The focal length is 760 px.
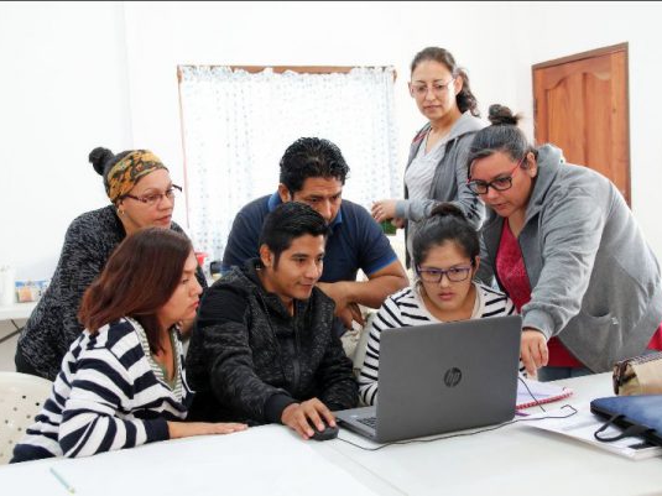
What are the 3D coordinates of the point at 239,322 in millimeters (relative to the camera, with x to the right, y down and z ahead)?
(-221, 179, 1834)

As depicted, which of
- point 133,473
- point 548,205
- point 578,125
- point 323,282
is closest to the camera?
point 133,473

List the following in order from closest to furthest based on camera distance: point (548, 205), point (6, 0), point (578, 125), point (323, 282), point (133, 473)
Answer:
point (133, 473)
point (548, 205)
point (323, 282)
point (6, 0)
point (578, 125)

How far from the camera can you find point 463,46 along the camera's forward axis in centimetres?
558

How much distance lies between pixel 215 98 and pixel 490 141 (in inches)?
132

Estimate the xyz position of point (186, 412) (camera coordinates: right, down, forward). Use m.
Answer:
(-0.32, 0.36, 1.69)

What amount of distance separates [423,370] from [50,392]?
910mm

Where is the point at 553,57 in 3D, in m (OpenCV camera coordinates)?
(1.57, -1.34, 5.36)

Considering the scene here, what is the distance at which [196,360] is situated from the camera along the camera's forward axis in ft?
6.24

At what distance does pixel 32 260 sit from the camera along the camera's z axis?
440 centimetres

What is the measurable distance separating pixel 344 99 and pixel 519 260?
3.39 metres

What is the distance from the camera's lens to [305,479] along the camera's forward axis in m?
1.28

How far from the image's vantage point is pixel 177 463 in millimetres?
1371

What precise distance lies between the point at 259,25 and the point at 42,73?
4.64ft

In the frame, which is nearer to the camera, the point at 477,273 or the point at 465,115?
the point at 477,273

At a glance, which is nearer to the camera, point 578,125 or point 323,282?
point 323,282

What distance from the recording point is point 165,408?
1.61m

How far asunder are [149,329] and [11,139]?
321cm

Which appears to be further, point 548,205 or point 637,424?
point 548,205

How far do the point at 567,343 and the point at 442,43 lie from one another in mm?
3970

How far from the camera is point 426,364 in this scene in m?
1.42

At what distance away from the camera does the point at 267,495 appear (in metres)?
1.22

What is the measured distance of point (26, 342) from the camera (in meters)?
1.98
